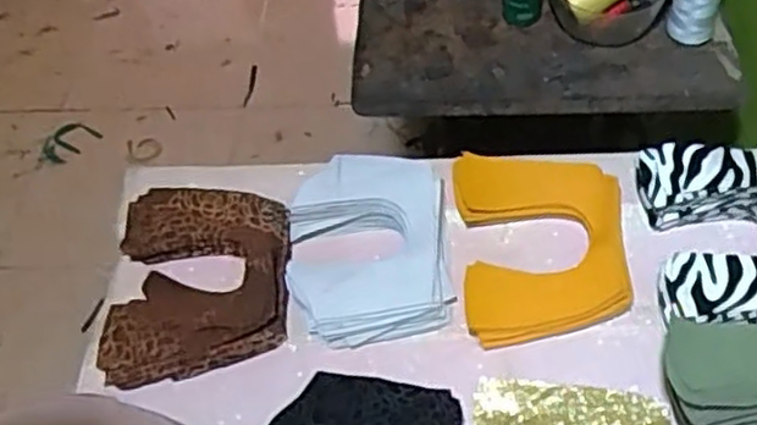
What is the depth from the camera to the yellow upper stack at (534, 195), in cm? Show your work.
Edge pixels: (523, 158), (523, 343)
True size across the line of sight ≈ 14.8 cm
Apparent size = 343 - 158 = 185 px
Focal length ≈ 830 px
Distance = focal length · true size / apparent size = 830 · 14.8 / 185 = 66.4 cm
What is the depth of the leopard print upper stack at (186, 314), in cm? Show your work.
Edge pixels: (188, 187), (188, 378)
True size across the line of sight ≈ 15.0 cm
Apparent size = 378 - 187 = 191 px
Distance = focal length · true size / apparent size = 830 · 15.0 / 191 = 65.2 cm
